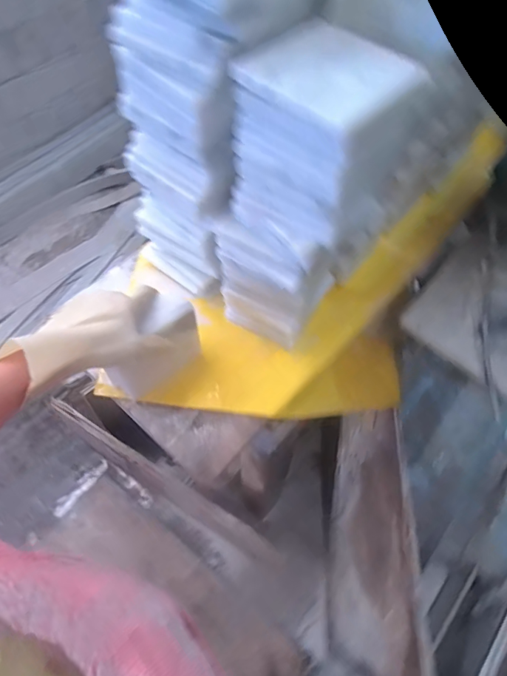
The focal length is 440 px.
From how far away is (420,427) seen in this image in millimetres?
1337

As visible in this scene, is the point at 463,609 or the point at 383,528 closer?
the point at 383,528

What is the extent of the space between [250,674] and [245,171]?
1089 mm

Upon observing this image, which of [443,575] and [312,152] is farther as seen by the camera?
[443,575]

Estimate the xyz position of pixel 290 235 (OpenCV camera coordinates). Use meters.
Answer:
(0.034, -0.093, 0.397)

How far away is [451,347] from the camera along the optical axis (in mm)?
658

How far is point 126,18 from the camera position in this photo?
13.80 inches

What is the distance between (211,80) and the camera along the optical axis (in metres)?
0.33

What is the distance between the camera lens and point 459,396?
1.38 m

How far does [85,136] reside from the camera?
1.44 m

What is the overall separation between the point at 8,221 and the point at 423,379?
1376 millimetres

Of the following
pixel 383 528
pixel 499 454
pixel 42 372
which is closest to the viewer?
pixel 42 372

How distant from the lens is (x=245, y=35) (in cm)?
31.3

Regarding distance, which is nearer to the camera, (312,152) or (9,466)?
(312,152)

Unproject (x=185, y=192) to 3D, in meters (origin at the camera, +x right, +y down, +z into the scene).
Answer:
(-0.067, -0.144, 0.435)

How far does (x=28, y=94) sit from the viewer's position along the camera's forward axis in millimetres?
1298

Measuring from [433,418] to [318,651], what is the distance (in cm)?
70.6

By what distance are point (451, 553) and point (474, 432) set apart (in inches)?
16.88

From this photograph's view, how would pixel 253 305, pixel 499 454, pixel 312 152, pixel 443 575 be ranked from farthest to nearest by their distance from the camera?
pixel 499 454 → pixel 443 575 → pixel 253 305 → pixel 312 152

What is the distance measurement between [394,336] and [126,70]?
0.60 m

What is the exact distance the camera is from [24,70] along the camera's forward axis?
4.127 ft

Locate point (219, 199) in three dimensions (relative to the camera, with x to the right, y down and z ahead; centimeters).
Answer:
(-3.4, -14.2, 44.8)

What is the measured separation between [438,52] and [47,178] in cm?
133.5
